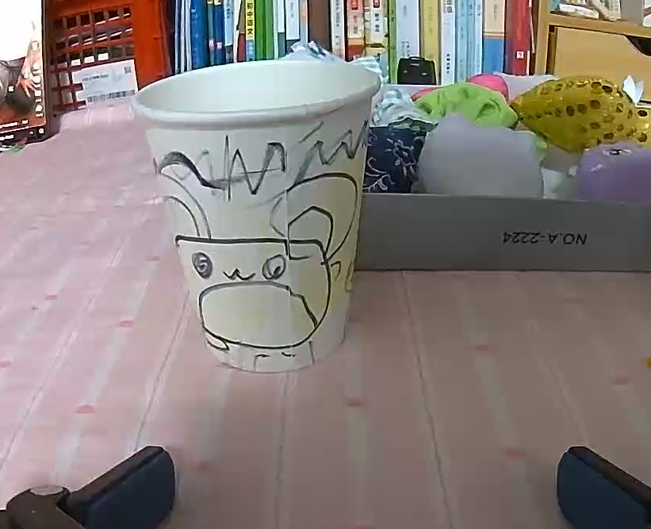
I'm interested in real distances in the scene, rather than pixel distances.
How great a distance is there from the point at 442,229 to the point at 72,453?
6.26 inches

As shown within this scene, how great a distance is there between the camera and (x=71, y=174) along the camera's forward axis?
0.38 m

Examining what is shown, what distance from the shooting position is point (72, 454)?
0.525 feet

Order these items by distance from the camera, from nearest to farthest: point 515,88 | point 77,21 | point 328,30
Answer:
point 515,88 < point 77,21 < point 328,30

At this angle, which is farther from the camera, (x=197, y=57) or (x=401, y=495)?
(x=197, y=57)

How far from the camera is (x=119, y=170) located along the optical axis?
0.38 m

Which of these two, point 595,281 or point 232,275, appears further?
point 595,281

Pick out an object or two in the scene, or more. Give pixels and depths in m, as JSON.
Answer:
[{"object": "grey box", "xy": [521, 237], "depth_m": 0.233}]

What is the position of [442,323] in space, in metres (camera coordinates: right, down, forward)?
(0.043, 0.021, 0.212)

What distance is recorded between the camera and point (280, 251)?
16.9cm

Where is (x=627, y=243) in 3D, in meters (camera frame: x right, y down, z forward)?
(0.127, -0.011, 0.228)

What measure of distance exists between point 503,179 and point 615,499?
173 mm

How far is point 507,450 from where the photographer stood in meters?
0.16

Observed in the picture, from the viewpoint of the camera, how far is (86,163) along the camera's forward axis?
1.311 ft

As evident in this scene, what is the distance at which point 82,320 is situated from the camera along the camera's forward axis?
0.22 metres

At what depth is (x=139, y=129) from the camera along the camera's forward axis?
0.47m

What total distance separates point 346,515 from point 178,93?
5.57 inches

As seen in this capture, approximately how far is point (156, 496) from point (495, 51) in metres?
0.58
